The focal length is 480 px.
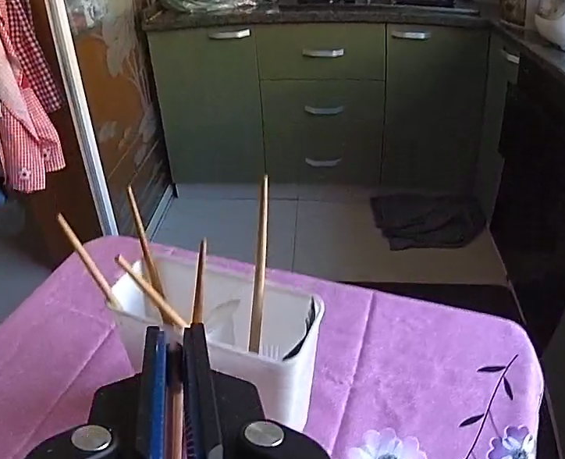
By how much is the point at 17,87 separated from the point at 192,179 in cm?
99.6

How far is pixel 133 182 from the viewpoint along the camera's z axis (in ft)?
5.328

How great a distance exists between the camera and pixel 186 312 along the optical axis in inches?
14.04

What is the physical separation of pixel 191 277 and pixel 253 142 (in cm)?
156.9

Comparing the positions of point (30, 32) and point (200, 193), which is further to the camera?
point (200, 193)

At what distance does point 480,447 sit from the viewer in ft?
1.239

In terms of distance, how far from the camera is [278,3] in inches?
65.31

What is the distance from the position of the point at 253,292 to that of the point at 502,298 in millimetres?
1400

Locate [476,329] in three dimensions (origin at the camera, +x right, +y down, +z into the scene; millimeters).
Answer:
(218, 106, 492)

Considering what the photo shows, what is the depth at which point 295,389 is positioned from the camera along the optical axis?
0.298 meters

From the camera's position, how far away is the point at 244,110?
1.783 m

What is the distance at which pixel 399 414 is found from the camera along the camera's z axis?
411mm

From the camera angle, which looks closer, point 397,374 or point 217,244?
point 397,374

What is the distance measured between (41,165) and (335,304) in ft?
3.343

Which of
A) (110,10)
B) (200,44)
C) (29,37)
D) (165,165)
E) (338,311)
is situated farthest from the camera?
(165,165)

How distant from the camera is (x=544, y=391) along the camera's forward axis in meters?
1.139

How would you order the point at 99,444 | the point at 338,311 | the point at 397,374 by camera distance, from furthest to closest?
the point at 338,311
the point at 397,374
the point at 99,444

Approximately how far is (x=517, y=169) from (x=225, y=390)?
4.967 feet

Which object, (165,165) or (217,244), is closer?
(217,244)

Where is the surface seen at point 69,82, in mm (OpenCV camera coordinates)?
(-546, -395, 1137)

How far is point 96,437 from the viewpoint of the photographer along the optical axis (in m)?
0.076

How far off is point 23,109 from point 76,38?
0.831 ft

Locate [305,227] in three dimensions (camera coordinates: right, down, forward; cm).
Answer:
(9.1, -0.8, 188.3)
